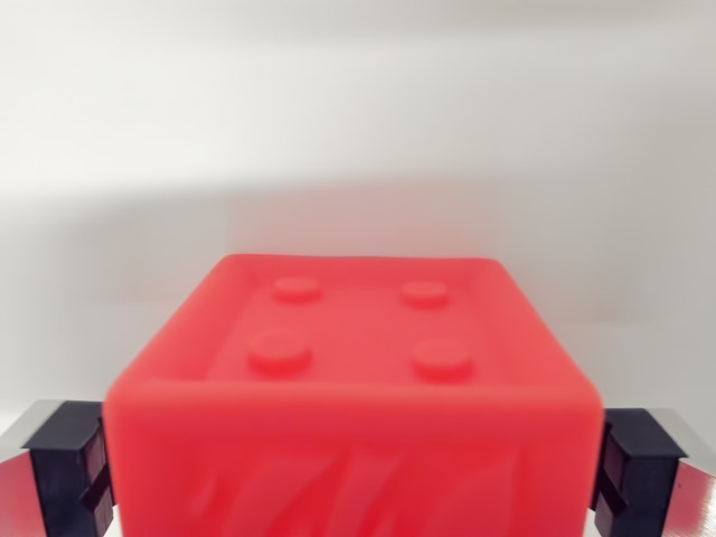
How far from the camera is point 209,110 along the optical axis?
4.05 inches

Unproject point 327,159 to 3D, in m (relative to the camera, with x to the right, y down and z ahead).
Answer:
(-0.007, -0.021, 0.105)

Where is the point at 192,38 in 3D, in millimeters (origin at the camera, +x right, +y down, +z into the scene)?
(-30, -40, 99)

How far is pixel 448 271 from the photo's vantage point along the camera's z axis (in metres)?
0.10

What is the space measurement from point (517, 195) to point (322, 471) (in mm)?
64

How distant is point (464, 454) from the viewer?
6.5cm

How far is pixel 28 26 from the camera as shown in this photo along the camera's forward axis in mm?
99

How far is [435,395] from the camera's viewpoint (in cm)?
6.5

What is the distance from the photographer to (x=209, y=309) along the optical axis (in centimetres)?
8.4

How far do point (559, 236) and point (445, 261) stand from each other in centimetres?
2.2

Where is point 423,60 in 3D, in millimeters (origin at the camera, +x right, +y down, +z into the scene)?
(10, -37, 100)

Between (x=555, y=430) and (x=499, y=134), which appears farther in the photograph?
(x=499, y=134)

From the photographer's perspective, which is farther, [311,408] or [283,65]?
[283,65]

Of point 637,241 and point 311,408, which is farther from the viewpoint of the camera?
point 637,241

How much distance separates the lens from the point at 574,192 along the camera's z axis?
10.6 centimetres

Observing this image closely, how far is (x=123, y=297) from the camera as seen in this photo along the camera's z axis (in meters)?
0.11

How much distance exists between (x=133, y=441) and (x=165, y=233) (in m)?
0.06

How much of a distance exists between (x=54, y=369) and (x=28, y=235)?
0.094ft

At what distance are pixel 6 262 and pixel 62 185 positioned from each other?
2.0 cm

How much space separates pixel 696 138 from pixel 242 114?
0.269ft

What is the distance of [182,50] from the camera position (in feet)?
0.33
